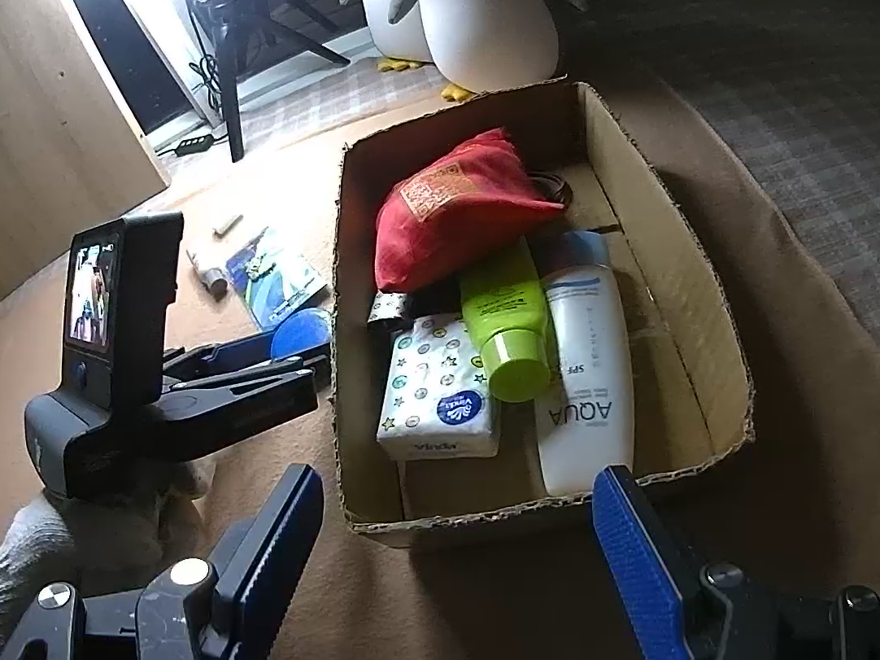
open gripper how much for the green tube, in centimetres?
3.8 centimeters.

Estimate depth: the green tube. Report lengths in centimetres.
24.1 centimeters.

Based on this photo, what's the distance between the white bottle near <585, 411> and the green tube near <504, 308>, in centimetres?
6.4 centimeters.

